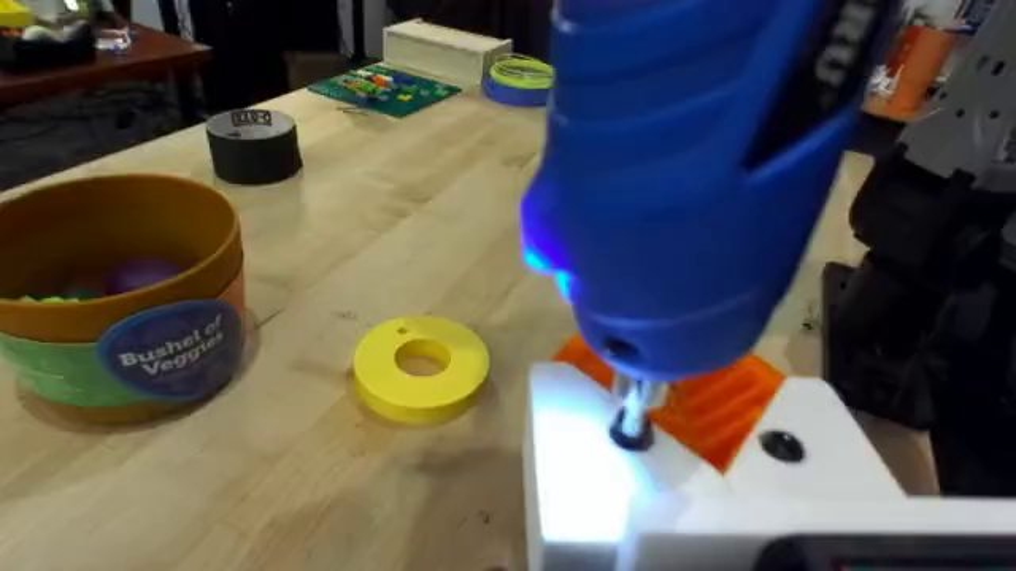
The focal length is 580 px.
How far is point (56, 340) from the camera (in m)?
0.279
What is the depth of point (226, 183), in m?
0.588
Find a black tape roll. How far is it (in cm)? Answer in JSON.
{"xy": [251, 134], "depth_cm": 58.7}
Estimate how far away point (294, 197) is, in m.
0.578
